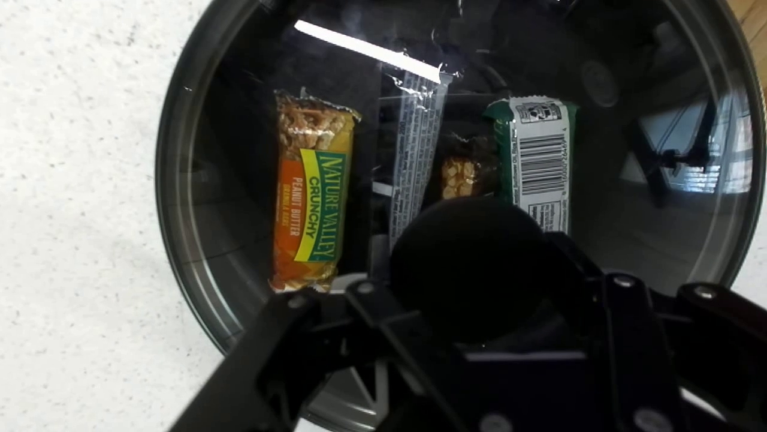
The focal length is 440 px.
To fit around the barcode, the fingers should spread 26 millimeters.
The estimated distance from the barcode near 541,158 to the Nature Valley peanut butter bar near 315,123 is 127 millimeters.
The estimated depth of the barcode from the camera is 244 millimeters.
